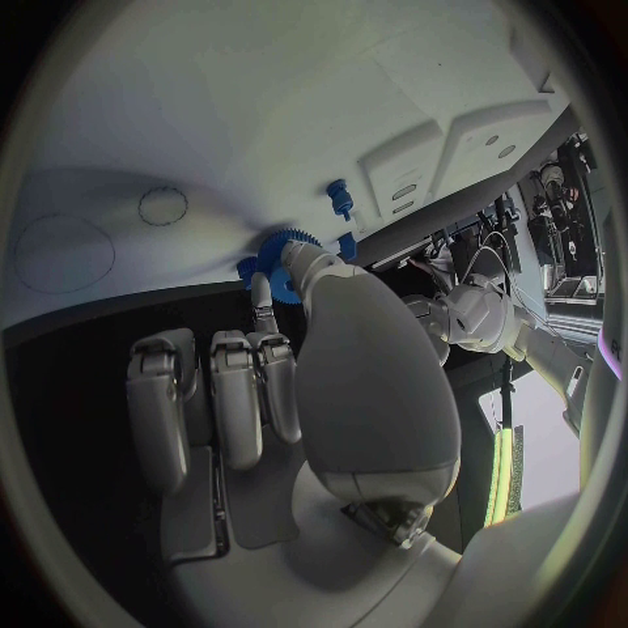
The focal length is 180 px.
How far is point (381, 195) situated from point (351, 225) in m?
0.067

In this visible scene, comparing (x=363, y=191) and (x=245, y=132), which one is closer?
(x=245, y=132)

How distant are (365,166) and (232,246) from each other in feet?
0.341

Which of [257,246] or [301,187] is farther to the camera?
[257,246]

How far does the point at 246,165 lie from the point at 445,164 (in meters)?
0.146

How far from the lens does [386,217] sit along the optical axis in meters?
0.176

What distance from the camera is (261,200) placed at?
9.3 centimetres

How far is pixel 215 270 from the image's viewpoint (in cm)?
14.4

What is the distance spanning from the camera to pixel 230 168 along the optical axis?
0.062 m

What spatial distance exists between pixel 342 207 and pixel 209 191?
78 millimetres

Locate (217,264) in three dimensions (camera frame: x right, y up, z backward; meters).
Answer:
(-0.079, 0.033, -0.138)

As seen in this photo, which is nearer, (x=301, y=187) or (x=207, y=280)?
(x=301, y=187)

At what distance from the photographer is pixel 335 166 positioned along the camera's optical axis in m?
0.088

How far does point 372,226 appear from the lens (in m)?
0.216

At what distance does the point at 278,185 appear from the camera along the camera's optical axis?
86 millimetres

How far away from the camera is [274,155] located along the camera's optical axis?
66 mm

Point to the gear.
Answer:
[278, 250]

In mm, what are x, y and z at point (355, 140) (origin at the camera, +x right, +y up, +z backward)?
(23, 71, -72)
